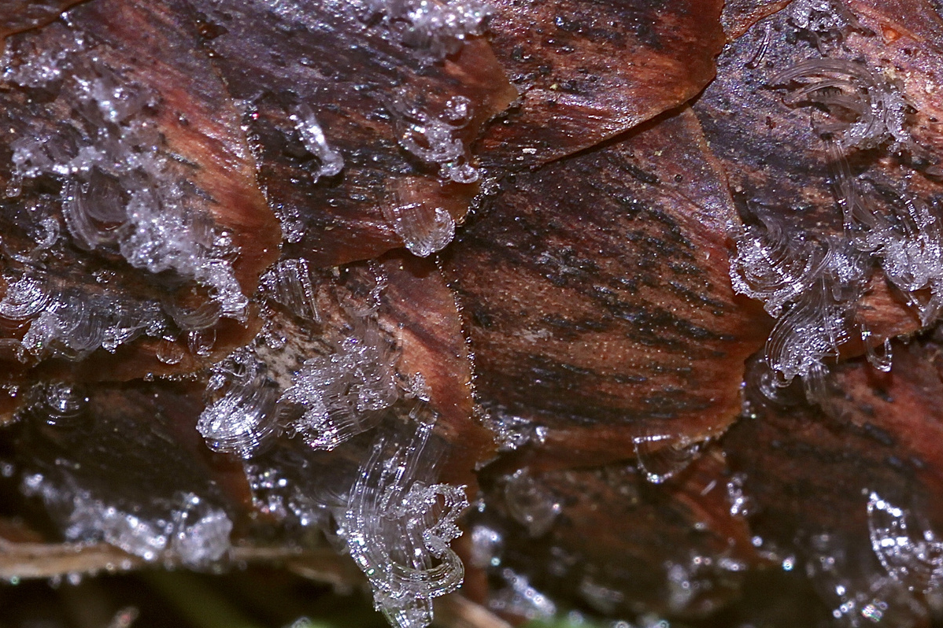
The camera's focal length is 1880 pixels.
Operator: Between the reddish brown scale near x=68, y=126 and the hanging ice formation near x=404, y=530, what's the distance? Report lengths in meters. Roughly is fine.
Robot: 0.02
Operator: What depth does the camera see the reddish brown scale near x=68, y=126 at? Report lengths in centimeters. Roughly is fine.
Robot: 7
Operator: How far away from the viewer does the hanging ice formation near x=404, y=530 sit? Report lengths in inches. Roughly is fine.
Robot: 3
